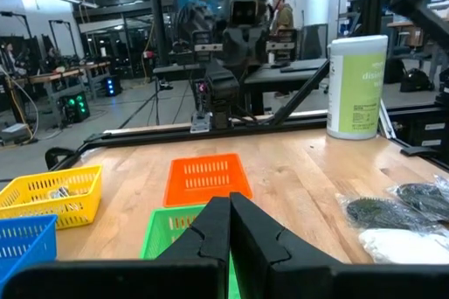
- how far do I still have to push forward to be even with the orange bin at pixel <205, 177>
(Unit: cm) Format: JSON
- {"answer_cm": 34.9}
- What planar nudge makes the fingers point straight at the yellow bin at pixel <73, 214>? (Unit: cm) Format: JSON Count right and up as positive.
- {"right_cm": -20.1, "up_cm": -17.4}
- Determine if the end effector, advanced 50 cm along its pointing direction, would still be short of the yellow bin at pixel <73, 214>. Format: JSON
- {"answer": false}
